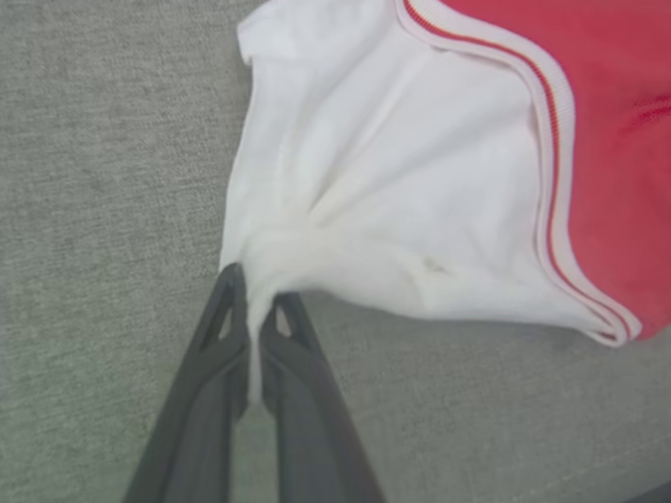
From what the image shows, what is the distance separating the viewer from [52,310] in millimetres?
116

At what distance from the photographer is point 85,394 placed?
0.114 metres

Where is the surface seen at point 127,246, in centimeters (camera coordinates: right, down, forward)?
(-5.8, -0.1, 12.5)

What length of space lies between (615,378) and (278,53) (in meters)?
0.153

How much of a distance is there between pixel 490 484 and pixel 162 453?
4.66 inches

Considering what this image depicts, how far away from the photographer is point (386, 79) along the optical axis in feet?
0.502

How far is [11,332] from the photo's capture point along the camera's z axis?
11.2cm

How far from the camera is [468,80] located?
6.17 inches

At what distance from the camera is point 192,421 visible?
0.063 meters

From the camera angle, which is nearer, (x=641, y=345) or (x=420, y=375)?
(x=420, y=375)

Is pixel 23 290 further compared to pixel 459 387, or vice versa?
pixel 459 387

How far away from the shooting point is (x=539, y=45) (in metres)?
0.165

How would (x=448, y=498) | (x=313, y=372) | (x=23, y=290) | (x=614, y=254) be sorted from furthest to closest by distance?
(x=614, y=254) > (x=448, y=498) > (x=23, y=290) > (x=313, y=372)

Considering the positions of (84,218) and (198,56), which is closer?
(84,218)

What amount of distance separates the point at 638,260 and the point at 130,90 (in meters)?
0.174

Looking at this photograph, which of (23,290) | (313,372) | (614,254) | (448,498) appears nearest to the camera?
(313,372)

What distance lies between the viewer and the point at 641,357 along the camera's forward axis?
0.169 meters

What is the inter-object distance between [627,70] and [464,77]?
6.3 centimetres

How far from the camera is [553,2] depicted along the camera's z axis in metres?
0.179

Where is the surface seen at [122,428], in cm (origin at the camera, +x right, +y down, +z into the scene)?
(-5.5, 4.6, 11.6)

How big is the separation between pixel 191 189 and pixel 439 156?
76 millimetres

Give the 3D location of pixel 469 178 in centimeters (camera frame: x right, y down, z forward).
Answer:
(4.1, -2.2, 14.8)

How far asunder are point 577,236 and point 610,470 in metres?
0.079
